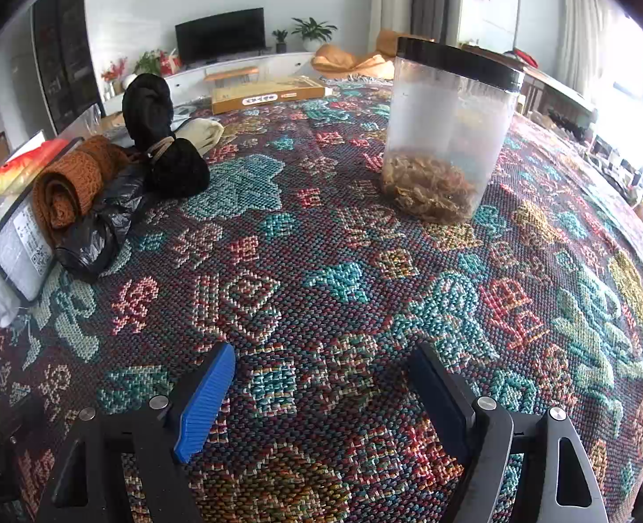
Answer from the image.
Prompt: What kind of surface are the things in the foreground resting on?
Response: They are resting on a dark woven cloth with a colourful pattern.

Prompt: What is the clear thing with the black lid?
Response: A jar with some brown dried stuff inside

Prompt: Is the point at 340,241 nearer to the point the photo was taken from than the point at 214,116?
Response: yes

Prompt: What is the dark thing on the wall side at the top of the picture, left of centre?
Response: A flat-screen TV

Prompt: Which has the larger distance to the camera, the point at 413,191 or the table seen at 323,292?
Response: the point at 413,191

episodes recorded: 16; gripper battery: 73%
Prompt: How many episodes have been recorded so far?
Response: So far, 16 episodes have been recorded.

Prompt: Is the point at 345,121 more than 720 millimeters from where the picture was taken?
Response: no

